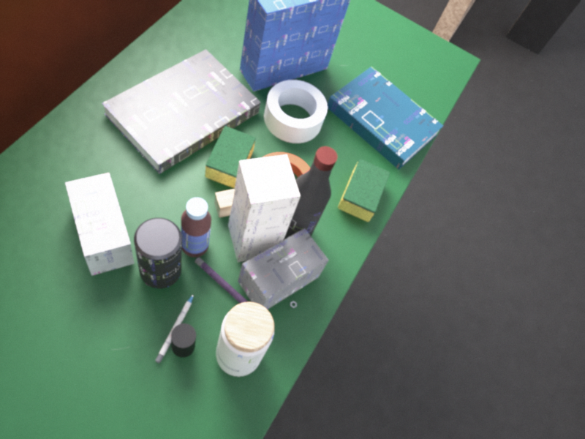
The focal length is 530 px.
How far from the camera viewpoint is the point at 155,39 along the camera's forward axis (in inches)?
42.32

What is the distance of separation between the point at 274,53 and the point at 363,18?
13.41 inches

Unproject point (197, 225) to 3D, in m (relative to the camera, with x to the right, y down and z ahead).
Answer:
(-0.141, 0.009, 0.783)

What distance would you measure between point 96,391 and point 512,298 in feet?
5.60

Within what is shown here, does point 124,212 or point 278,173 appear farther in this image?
point 124,212

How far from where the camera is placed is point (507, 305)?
2.01 metres

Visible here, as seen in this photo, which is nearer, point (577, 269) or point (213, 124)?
point (213, 124)

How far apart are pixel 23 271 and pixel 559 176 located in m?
2.26

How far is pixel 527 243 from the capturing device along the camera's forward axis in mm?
2168

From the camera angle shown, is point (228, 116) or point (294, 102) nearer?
point (228, 116)

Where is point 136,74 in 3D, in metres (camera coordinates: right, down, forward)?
(-0.302, -0.281, 1.024)

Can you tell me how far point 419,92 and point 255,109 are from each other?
0.37 metres

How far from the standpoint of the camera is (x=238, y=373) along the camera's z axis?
77.1 centimetres

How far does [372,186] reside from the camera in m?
0.95

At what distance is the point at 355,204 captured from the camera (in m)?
0.93

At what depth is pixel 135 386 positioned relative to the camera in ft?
2.50

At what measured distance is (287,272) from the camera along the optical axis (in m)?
0.81
